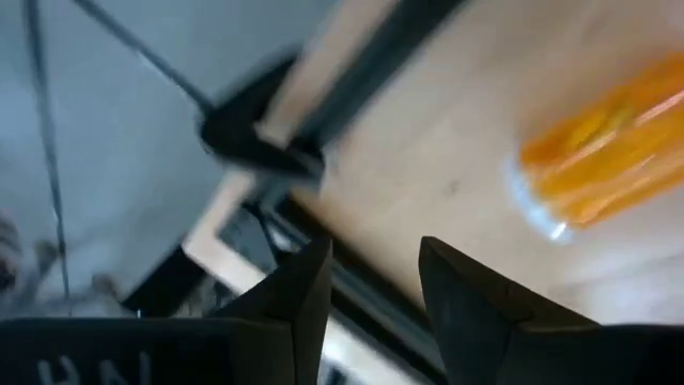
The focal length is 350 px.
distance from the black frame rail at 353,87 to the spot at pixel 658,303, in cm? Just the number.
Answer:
21.7
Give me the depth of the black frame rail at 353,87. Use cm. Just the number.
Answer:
17.8
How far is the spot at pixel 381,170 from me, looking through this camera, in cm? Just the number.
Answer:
21.7
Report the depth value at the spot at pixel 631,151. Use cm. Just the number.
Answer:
12.5
